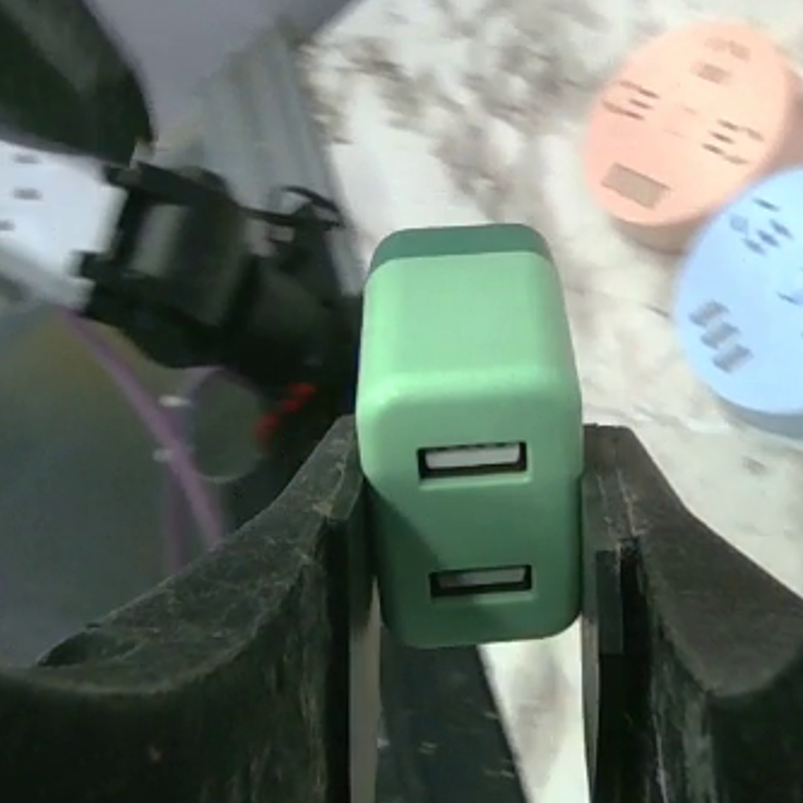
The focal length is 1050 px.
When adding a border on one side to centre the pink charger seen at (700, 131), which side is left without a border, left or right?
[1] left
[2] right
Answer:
1
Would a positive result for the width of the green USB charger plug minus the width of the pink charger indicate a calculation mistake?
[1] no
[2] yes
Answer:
2
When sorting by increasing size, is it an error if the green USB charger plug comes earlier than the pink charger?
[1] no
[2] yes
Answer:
1
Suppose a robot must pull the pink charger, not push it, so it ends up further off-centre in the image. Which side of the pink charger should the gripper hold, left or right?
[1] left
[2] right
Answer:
2
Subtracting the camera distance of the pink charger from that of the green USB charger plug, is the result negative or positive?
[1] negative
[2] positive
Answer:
1
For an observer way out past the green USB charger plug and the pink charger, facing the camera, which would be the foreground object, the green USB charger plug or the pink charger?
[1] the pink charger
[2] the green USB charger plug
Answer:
1
